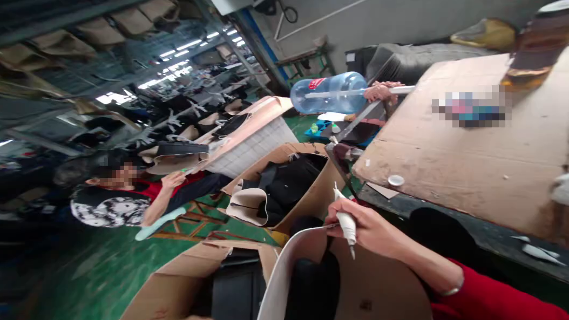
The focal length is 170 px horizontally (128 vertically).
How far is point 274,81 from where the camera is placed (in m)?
2.323

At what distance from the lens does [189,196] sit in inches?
46.05

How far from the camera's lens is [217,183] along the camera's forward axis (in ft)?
3.984

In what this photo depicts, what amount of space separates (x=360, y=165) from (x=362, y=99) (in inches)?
21.13

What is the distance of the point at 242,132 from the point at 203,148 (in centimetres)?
27.8

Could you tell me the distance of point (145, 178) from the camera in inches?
64.65

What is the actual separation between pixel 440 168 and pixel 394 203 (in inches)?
23.47

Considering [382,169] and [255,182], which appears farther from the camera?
[255,182]

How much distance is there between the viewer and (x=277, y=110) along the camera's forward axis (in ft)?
4.158

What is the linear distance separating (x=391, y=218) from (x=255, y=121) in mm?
1156

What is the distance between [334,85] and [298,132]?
114.6 cm

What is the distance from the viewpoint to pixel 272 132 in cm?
128.7

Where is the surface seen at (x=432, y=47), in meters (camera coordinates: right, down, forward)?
(0.843, -0.852, 0.796)

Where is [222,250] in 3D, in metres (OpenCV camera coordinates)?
(-0.235, 0.461, 0.735)

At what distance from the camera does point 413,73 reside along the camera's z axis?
724mm

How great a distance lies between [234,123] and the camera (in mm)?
1377

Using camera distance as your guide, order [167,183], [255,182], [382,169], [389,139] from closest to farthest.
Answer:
[382,169], [389,139], [167,183], [255,182]

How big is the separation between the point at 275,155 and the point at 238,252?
72.6 centimetres

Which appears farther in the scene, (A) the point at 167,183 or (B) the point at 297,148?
(B) the point at 297,148

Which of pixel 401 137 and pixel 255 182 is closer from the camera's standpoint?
pixel 401 137

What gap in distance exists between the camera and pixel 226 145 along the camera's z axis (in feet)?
3.727

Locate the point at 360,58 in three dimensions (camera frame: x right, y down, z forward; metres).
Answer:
(0.687, -1.227, 1.357)

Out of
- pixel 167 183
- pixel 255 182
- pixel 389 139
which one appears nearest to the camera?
pixel 389 139
